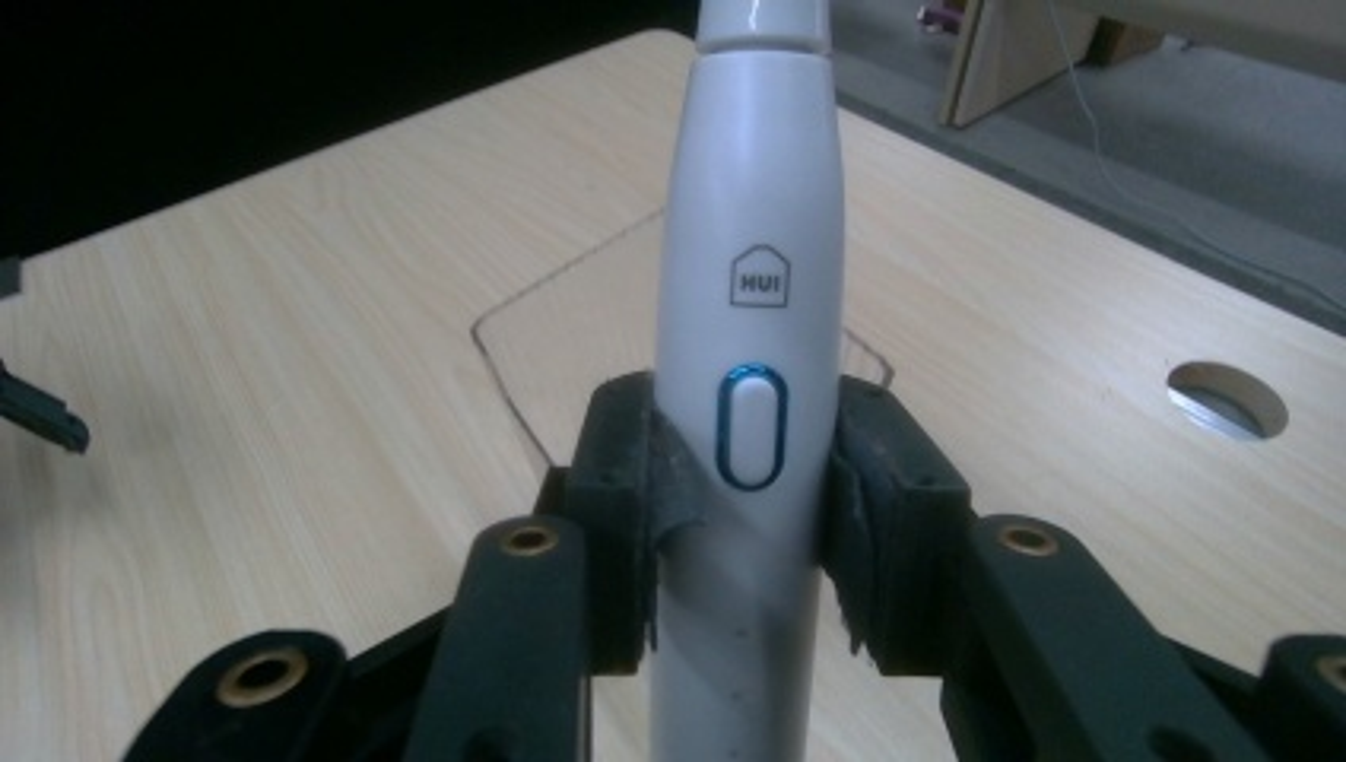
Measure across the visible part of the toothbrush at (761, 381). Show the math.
True size ≈ 2.4 cm
Edges: (652, 377), (836, 384)
Size in pixels = √((836 − 652)² + (384 − 377)²) = 184 px
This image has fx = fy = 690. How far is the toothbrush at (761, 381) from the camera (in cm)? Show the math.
Depth = focal length × true size / size in pixels = 690 × 2.4 / 184 = 9.0 cm
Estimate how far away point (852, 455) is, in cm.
8.8
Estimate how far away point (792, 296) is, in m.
0.083
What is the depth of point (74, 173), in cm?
50.5
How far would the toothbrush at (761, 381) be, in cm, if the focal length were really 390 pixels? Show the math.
Depth = focal length × true size / size in pixels = 390 × 2.4 / 184 = 5.1 cm
